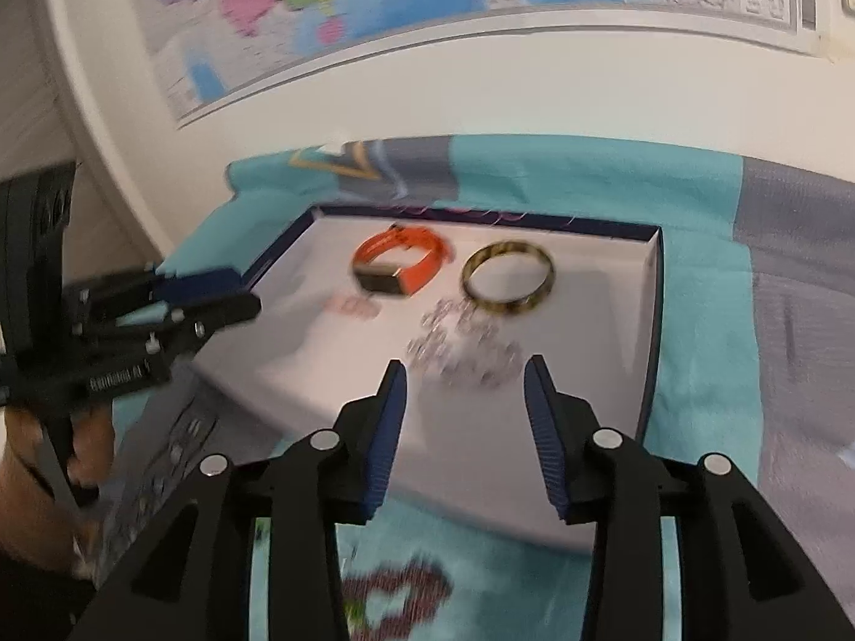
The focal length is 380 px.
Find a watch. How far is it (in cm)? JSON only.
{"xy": [387, 279], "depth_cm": 24.7}
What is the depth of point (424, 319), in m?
0.24
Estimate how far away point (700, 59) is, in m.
0.20
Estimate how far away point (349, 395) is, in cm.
20.8
